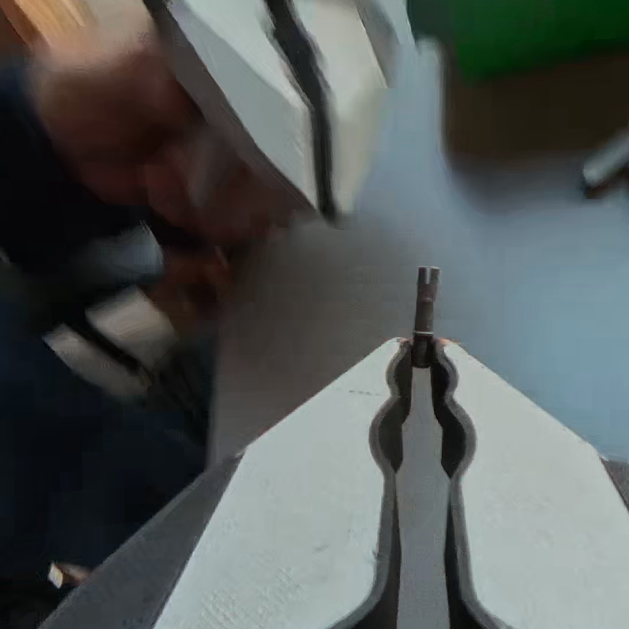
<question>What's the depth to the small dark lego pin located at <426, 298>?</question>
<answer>6.2 in</answer>
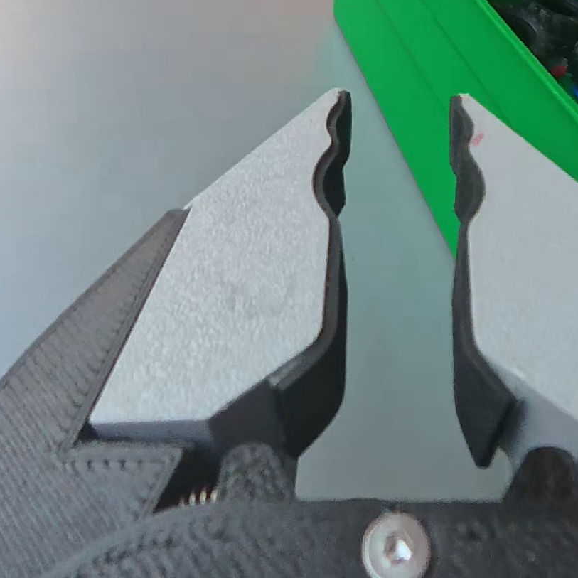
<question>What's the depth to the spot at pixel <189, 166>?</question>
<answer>9.8 in</answer>
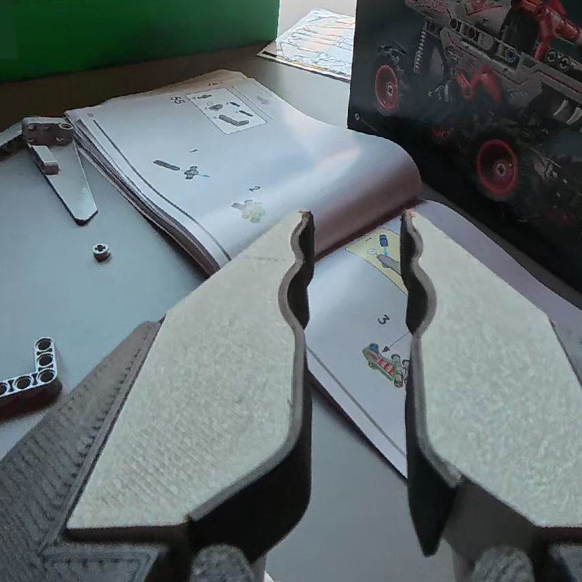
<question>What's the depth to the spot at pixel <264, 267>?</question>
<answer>4.4 in</answer>
